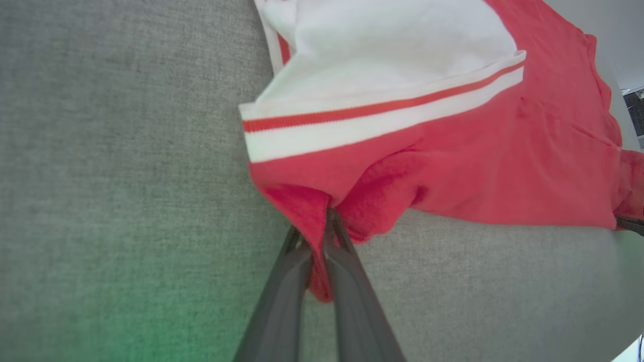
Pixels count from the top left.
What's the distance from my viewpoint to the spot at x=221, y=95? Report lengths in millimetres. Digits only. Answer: 90
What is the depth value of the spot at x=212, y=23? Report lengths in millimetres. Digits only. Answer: 95
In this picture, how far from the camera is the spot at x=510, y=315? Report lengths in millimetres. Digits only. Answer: 129
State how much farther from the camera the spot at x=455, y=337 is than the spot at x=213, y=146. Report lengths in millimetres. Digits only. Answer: 28
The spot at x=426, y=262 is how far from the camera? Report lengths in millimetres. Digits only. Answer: 112
